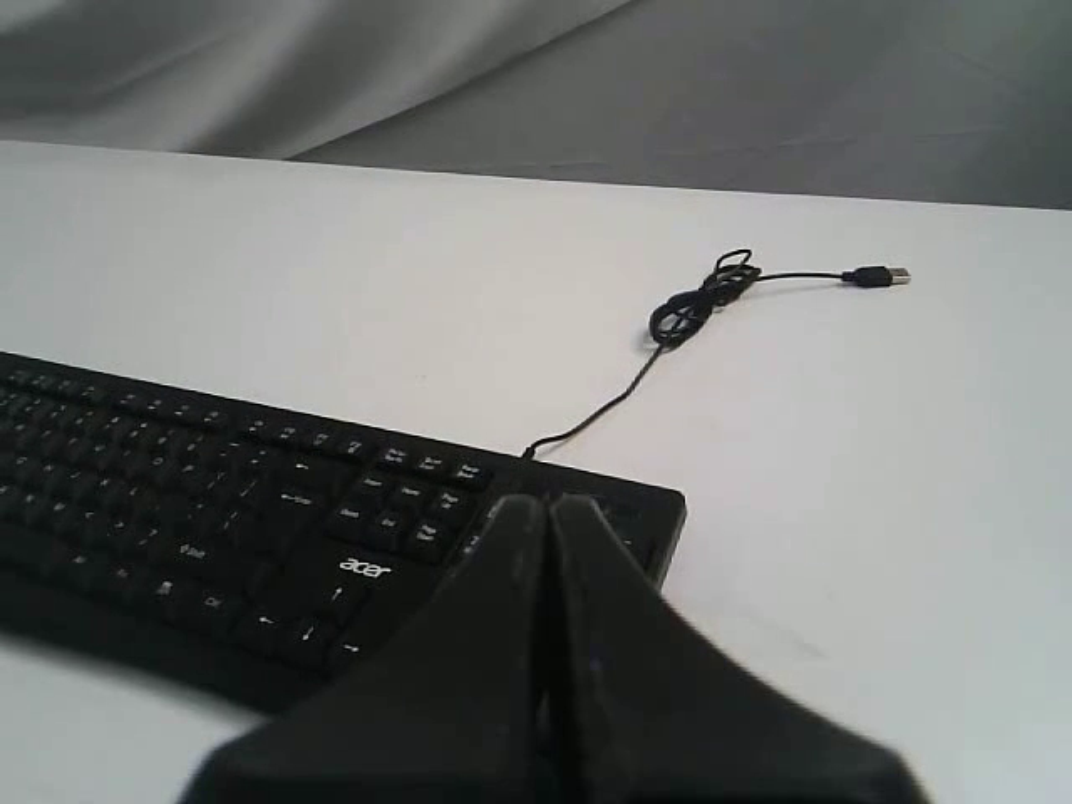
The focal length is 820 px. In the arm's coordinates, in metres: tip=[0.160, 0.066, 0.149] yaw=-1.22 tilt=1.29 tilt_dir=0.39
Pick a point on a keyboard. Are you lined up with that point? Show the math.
Keyboard: pixel (231, 548)
Where the gripper would land if lowered vertically: below the picture
Gap right in the picture ≈ -0.143 m
Gap up in the picture ≈ 0.158 m
Picture right, in the arm's axes = (cos(yaw), sin(yaw)) = (cos(-1.22), sin(-1.22)) = (0.344, -0.939)
Picture up, in the arm's axes = (-sin(yaw), cos(yaw)) = (0.939, 0.344)
Move = gap right × picture right + gap up × picture up = -0.143 × (0.344, -0.939) + 0.158 × (0.939, 0.344) = (0.099, 0.189) m
Target = tip + move = (0.160, 0.066) + (0.099, 0.189) = (0.259, 0.255) m
Length of the move = √(0.099² + 0.189²) = 0.213 m
Lined up (within 0.02 m)? 0.213 ≥ 0.02, so no
